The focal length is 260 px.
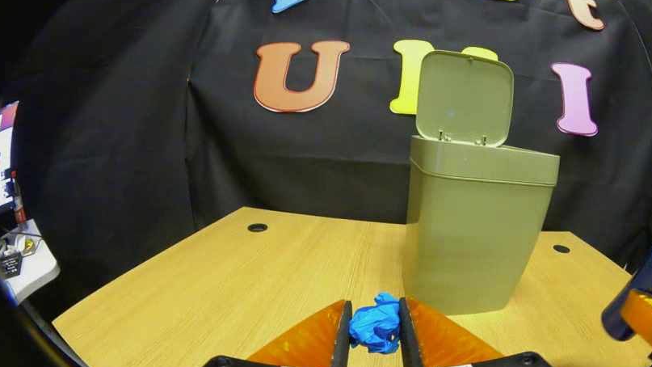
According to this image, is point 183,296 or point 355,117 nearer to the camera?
point 183,296

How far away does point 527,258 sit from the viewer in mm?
257

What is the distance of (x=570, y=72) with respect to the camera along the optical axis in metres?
0.480

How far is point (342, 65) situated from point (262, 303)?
74.0cm

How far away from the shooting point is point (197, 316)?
298mm

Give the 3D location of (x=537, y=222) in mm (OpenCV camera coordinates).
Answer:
(266, 54, 244)

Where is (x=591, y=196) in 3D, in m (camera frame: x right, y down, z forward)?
(0.878, 0.029, 0.523)

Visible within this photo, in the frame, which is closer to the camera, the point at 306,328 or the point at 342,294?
the point at 306,328

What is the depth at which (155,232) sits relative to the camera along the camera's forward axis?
0.713 meters

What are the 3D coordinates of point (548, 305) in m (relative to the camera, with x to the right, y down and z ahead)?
(0.364, 0.235, 0.265)

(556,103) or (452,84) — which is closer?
(452,84)

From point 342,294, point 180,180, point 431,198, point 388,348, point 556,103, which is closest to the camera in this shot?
point 388,348

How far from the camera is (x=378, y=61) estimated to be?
2.327 feet

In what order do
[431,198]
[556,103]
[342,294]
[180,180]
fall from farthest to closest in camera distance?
[180,180] → [556,103] → [342,294] → [431,198]

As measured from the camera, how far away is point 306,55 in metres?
0.739

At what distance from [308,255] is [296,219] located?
251 millimetres

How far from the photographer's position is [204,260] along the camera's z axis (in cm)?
47.0

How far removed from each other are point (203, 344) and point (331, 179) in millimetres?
616

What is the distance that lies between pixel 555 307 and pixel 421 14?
98.8cm

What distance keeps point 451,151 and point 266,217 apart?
0.629 metres

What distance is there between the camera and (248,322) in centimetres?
30.1

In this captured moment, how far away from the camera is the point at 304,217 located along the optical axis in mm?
786

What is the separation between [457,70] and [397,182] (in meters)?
0.439
